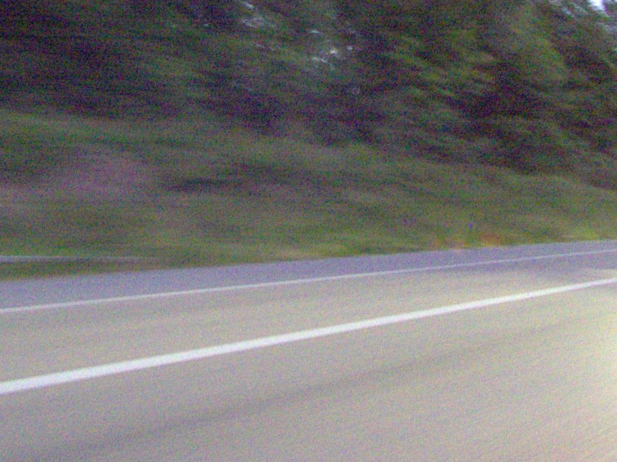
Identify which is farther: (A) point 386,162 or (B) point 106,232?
(A) point 386,162

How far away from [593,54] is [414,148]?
3014 centimetres

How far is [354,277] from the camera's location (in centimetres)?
1390

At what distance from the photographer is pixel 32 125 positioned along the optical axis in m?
17.2

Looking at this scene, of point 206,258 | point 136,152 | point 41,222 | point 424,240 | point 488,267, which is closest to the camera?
point 41,222

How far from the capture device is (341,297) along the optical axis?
10796mm

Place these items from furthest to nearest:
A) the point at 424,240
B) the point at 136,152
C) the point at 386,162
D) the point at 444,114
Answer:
the point at 444,114 > the point at 386,162 > the point at 424,240 > the point at 136,152

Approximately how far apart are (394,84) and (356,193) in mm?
17456

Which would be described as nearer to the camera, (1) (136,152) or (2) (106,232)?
(2) (106,232)

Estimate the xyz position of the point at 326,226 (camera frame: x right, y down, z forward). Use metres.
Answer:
(0.50, -0.14, 21.26)

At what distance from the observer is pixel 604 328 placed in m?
8.82

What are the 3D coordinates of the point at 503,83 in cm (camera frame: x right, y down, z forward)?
(1181, -880, 4424)

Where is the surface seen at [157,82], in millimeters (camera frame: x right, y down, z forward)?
(-5389, -5093, 23882)

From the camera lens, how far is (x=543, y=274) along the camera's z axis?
49.8ft

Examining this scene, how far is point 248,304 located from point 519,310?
3.76 metres

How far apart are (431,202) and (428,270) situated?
1159 centimetres

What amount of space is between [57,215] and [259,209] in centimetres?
668

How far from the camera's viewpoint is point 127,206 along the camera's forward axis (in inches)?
657

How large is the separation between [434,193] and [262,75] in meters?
8.22

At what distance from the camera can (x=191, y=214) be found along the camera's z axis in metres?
18.1

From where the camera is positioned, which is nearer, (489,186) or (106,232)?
(106,232)

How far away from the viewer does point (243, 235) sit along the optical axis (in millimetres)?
18389

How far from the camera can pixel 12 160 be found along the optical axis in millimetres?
15332
